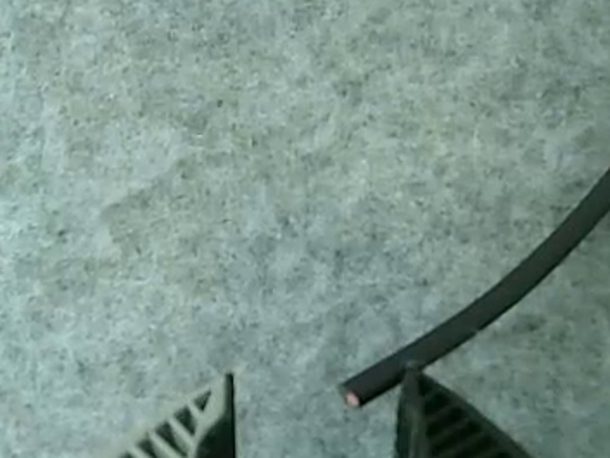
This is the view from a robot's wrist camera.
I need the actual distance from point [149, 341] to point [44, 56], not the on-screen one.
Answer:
About 7.9 centimetres.
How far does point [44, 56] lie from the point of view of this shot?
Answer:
About 19.6 centimetres.
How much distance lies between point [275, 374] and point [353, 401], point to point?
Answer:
About 1.8 centimetres.
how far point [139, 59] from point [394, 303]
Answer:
About 8.6 centimetres.
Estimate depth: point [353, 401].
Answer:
About 15.1 centimetres.
